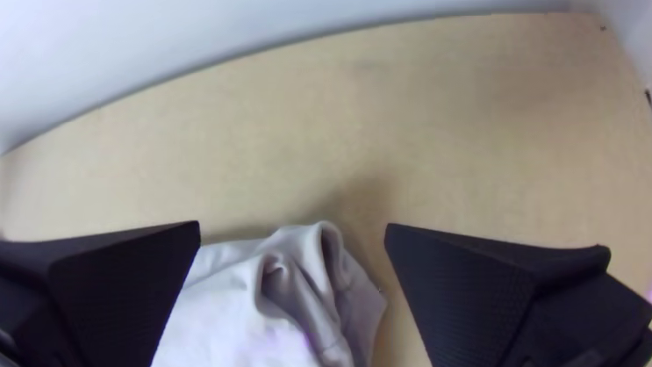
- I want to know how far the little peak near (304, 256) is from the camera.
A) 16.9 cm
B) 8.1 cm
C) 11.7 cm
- A
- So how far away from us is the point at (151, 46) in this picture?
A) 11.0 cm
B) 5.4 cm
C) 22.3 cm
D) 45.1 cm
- C
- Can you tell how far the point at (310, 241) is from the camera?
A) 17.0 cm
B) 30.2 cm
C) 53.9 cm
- A
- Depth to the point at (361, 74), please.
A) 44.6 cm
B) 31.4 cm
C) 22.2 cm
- C
